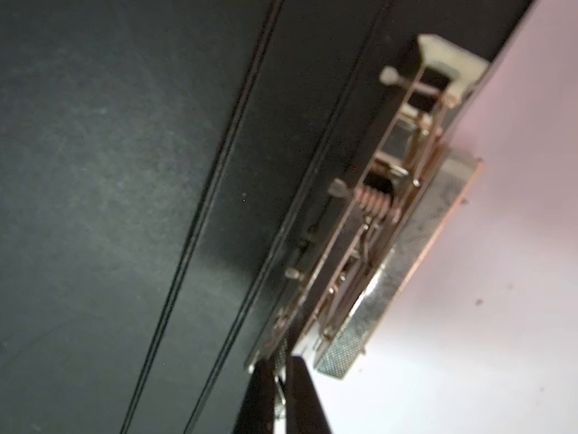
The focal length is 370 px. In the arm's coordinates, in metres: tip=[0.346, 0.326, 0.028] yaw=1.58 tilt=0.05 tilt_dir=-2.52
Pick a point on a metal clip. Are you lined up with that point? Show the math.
Metal clip: pixel (390, 207)
Where the gripper would land: (274, 350)
Error right in the image ≈ 0.026 m
Error up in the image ≈ 0.043 m
Image right, in the arm's axes = (cos(yaw), sin(yaw)) = (cos(1.58), sin(1.58)) = (-0.009, 1.000)
Image up, in the arm's axes = (-sin(yaw), cos(yaw)) = (-1.000, -0.009)
Move = error right * image right + error up * image up = 0.026 * (-0.009, 1.000) + 0.043 * (-1.000, -0.009) = (-0.043, 0.026) m
New position = tip + move = (0.346, 0.326) + (-0.043, 0.026) = (0.303, 0.352) m
Length of the move = sqrt((-0.043)^2 + 0.026^2) = 0.050 m
Lined up (within 0.02 m)? 0.050 >= 0.02, so no
